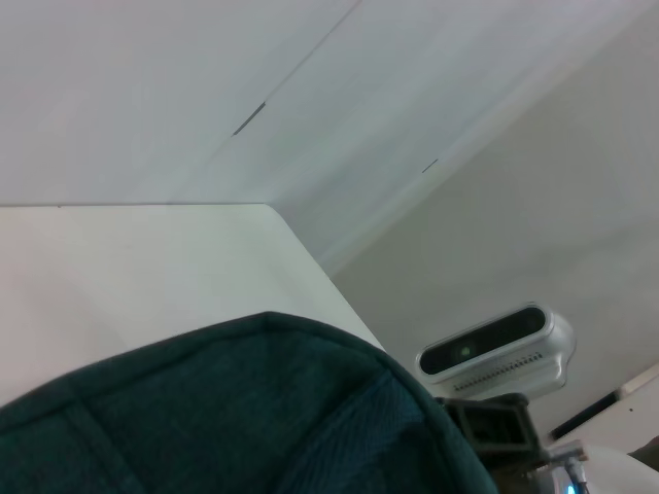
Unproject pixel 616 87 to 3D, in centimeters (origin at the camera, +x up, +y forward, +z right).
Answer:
(36.4, 141.9, 65.6)

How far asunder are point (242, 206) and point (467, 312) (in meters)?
1.01

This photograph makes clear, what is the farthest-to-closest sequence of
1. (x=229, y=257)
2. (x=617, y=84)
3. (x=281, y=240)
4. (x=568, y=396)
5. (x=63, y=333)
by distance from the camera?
1. (x=568, y=396)
2. (x=617, y=84)
3. (x=281, y=240)
4. (x=229, y=257)
5. (x=63, y=333)

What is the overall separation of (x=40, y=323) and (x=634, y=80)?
1386 mm

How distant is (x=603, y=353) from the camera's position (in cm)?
156.3

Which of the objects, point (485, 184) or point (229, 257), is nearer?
point (229, 257)

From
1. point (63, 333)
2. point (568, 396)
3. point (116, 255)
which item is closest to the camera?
point (63, 333)

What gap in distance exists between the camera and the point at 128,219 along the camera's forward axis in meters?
0.57

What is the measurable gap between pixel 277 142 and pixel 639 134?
1077 mm

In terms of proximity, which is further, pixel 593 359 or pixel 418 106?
pixel 593 359

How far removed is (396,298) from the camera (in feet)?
5.53

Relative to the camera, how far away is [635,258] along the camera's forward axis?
1483 millimetres

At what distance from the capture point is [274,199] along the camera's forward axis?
2.705 ft

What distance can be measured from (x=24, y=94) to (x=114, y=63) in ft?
0.19

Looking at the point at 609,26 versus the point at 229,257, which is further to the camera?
the point at 609,26

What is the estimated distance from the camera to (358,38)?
0.58m

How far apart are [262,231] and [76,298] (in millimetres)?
332

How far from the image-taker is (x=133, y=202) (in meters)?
0.58

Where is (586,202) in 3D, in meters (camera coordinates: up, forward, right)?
(0.113, 1.487, 0.619)

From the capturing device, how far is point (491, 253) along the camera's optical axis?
5.184ft

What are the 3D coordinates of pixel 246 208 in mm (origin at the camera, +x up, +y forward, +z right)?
(52, 772, -94)

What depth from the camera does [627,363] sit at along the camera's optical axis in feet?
5.09

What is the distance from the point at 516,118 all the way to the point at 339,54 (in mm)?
1001
